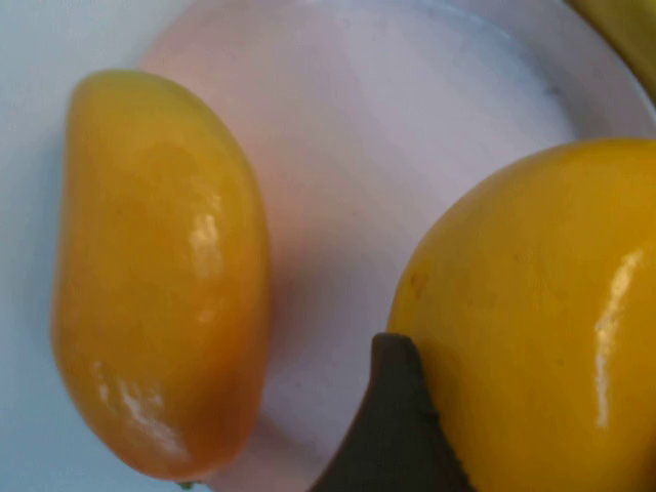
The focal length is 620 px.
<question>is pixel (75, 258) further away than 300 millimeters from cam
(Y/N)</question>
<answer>N.</answer>
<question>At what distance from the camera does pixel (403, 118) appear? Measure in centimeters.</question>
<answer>20.2 centimeters.</answer>
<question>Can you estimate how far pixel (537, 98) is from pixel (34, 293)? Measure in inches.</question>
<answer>8.0 inches.</answer>
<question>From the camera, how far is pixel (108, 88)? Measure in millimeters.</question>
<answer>178 millimeters.</answer>
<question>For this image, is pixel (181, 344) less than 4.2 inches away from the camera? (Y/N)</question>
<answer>N.</answer>
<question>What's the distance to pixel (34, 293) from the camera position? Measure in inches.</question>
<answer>9.9 inches.</answer>
